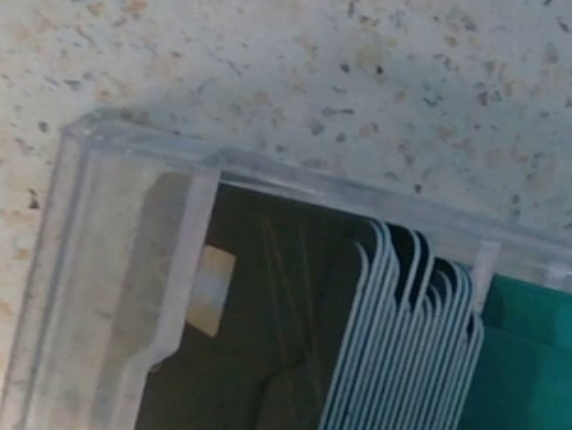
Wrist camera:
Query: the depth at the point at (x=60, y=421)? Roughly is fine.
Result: ~0.12 meters
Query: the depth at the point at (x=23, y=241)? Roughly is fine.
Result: ~0.12 meters
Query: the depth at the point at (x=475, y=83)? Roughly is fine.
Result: ~0.14 meters
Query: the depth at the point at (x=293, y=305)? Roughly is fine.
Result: ~0.09 meters
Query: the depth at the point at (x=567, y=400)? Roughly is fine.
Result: ~0.09 meters
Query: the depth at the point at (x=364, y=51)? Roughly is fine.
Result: ~0.13 meters
